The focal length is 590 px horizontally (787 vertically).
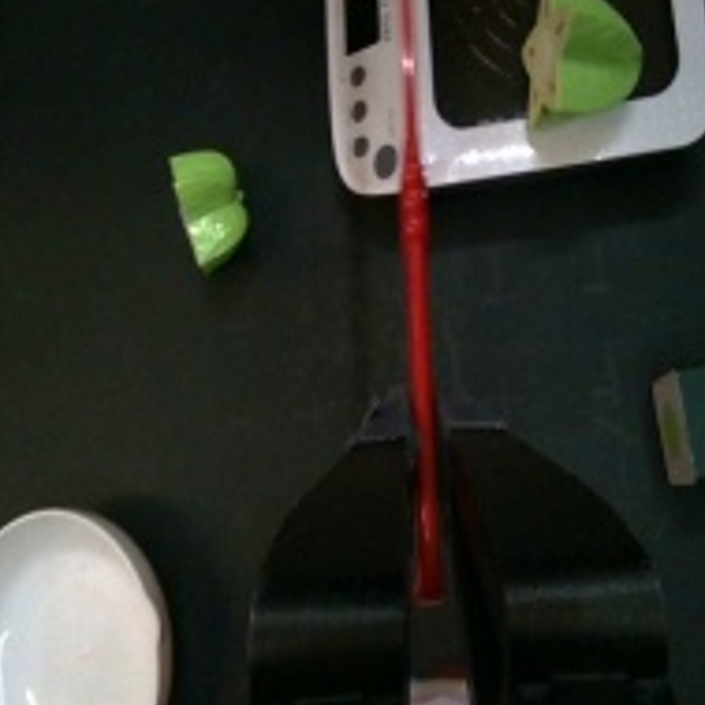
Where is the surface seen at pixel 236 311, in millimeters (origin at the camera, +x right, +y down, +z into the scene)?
(-60, -16, 309)

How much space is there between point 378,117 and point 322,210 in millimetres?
56

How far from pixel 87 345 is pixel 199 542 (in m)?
0.10

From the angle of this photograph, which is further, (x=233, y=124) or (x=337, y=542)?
(x=233, y=124)

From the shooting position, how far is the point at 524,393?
27.1 cm

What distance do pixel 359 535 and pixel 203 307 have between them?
24.7 cm

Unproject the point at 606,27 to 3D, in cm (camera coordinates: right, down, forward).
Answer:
(9.5, -9.1, 21.1)

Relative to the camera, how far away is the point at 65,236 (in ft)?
1.12

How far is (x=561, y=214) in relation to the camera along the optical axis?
27.6 centimetres

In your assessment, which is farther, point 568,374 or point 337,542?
point 568,374

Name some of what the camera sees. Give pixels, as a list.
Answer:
- white board (531,102)
- thin blade (412,281)

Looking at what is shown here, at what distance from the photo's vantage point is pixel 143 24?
0.35 metres

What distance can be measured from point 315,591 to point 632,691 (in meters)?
0.04

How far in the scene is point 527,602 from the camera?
7.1cm

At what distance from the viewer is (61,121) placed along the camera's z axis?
0.35 m

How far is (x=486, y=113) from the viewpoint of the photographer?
24.8cm

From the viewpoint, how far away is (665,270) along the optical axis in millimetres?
261

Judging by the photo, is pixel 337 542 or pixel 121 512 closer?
pixel 337 542
